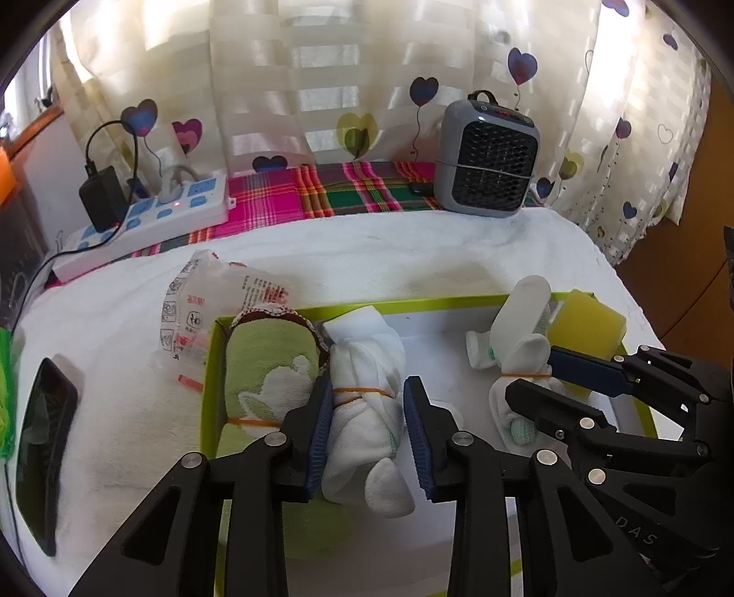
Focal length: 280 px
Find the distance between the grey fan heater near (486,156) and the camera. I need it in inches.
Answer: The depth is 9.4 inches.
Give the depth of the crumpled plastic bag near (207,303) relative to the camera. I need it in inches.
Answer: Roughly 6.4 inches.
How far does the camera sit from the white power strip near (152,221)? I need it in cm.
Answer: Close to 22.1 centimetres.
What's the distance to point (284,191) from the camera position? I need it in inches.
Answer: I'd say 11.9 inches.
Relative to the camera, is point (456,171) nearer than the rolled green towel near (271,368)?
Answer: no
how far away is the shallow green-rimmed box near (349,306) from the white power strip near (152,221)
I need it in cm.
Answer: Somewhere around 24.5 centimetres.
